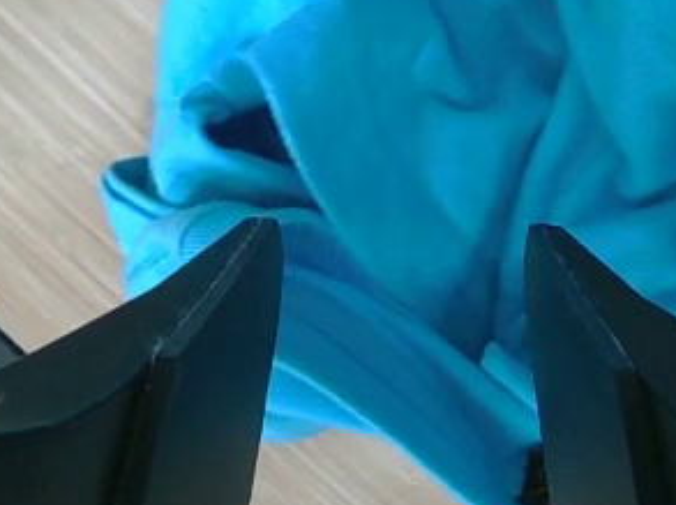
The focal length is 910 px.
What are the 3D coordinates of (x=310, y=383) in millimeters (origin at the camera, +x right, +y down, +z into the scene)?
(-5, 26, 187)

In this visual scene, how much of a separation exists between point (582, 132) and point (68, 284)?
0.670ft

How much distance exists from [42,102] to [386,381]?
0.153 meters

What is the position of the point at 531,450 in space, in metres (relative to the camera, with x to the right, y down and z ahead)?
(0.042, 0.042, 0.197)

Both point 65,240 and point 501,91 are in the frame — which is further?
point 65,240

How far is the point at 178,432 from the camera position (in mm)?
91

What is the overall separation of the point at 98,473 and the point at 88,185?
0.230 m

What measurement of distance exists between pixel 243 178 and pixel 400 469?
0.134 meters

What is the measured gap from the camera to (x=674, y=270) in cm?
17.4

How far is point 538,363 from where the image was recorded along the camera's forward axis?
5.23 inches

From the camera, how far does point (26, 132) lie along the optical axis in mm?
289

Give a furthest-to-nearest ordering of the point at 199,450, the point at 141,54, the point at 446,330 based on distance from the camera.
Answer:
the point at 141,54 > the point at 446,330 > the point at 199,450

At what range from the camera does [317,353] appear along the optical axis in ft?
0.592

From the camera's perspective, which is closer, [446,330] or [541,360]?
[541,360]

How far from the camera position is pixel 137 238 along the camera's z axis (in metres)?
0.223

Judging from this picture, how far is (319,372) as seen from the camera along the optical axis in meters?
0.180

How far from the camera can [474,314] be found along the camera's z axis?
199 mm

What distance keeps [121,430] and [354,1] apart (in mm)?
117

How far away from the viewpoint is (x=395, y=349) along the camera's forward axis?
0.620ft

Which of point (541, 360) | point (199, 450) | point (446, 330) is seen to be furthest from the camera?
point (446, 330)

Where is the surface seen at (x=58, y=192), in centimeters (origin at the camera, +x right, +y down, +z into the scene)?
(-8.9, -2.0, 29.8)

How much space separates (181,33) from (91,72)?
8.0cm
